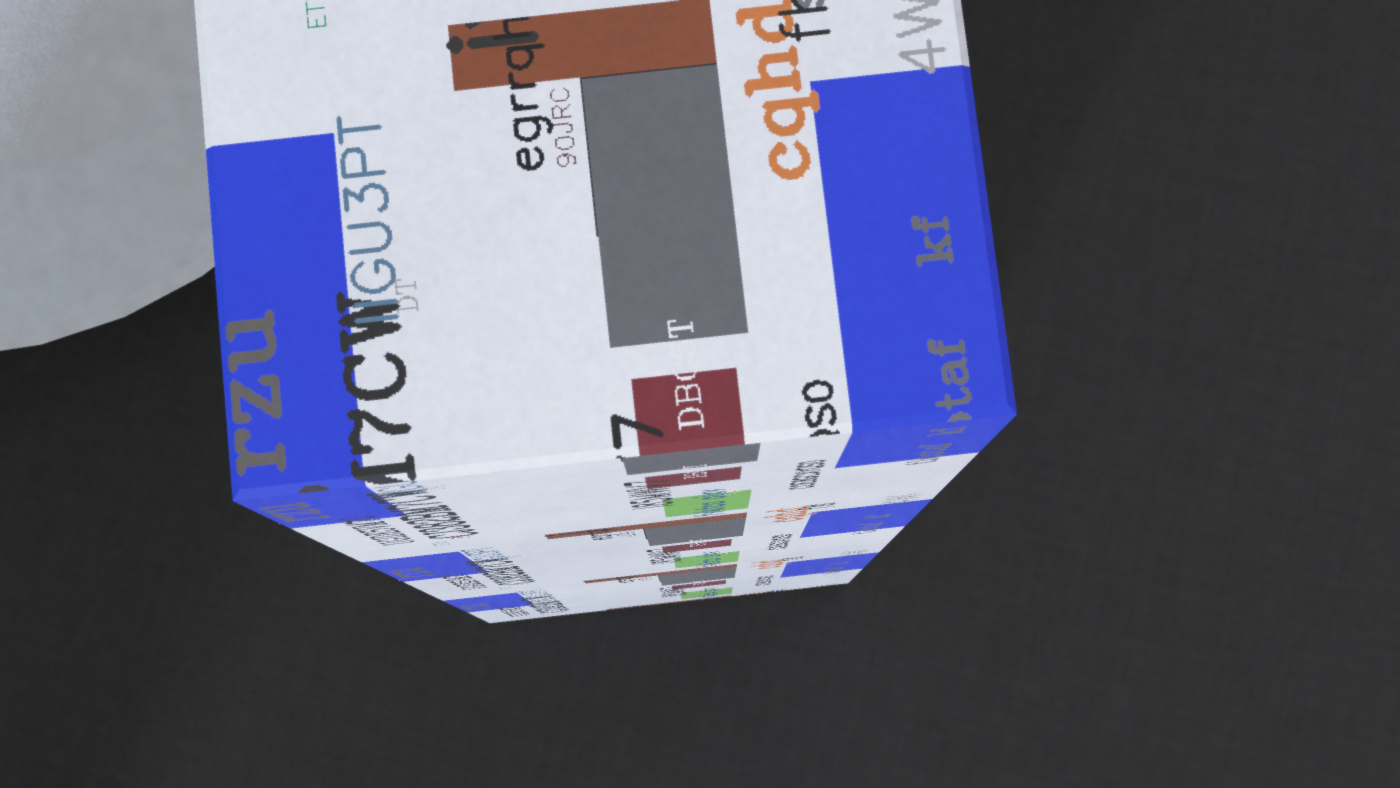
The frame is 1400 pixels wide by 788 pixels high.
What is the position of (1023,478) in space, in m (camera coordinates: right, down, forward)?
(0.061, 0.016, 0.397)

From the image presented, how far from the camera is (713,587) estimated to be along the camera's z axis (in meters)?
0.36

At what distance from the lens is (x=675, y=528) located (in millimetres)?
248

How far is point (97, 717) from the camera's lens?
39.0 centimetres

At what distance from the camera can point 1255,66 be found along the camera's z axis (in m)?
0.41

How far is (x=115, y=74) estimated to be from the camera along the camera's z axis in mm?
405

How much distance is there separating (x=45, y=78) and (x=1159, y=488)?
0.738 ft

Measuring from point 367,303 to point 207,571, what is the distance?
0.23 m

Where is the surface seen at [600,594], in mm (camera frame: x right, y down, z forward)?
(-16, 33, 348)

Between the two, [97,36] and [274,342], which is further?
[97,36]

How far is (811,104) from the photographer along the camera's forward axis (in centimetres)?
18.3

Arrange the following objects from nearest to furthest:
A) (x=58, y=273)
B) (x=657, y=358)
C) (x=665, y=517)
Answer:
(x=657, y=358)
(x=665, y=517)
(x=58, y=273)

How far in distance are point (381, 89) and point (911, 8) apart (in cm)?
4.7

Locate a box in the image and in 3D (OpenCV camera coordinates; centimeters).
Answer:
(599, 287), at (-0.9, -0.9, 18.1)

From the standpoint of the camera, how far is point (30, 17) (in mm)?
407

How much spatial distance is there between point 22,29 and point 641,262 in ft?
0.87

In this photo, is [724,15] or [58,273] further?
[58,273]

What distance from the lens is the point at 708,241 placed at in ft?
0.59
